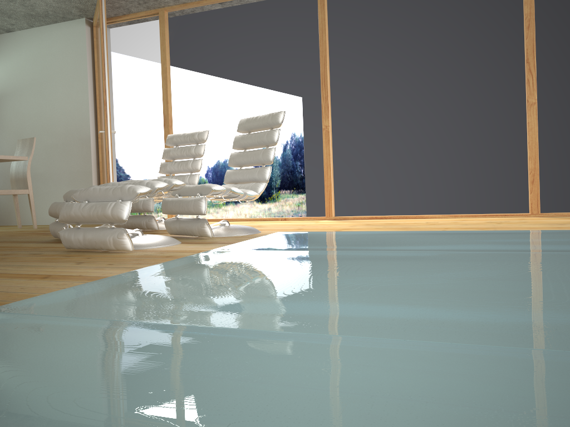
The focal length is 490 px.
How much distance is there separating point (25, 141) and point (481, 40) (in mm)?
4905

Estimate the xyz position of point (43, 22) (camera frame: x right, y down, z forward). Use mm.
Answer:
(-2909, -2122, 5934)

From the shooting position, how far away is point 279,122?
396cm

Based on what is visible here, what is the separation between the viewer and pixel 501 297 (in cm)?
142

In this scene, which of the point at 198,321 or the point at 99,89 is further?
the point at 99,89

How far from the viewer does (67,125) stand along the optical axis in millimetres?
5976

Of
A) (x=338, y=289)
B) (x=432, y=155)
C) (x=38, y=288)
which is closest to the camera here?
(x=338, y=289)

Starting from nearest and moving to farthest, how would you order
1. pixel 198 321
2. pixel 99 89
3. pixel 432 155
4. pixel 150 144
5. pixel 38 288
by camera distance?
1. pixel 198 321
2. pixel 38 288
3. pixel 432 155
4. pixel 99 89
5. pixel 150 144

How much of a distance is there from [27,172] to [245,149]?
8.97 ft

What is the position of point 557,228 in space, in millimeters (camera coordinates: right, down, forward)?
(1818, 201, 3292)

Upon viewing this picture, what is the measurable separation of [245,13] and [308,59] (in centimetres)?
90

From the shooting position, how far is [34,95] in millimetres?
6137

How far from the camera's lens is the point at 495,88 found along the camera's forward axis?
4466mm

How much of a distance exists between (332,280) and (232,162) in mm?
2579

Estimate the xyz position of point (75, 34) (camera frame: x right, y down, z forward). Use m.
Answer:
(-2.49, -1.96, 5.89)

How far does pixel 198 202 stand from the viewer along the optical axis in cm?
343

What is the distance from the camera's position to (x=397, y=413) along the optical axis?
72 cm

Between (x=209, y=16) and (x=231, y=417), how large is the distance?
5311 millimetres

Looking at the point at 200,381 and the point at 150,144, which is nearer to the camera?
the point at 200,381

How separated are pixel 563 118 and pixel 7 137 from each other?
6.31m

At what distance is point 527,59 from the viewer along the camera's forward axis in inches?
171

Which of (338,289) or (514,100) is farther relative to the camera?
(514,100)

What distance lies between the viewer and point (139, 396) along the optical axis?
818mm
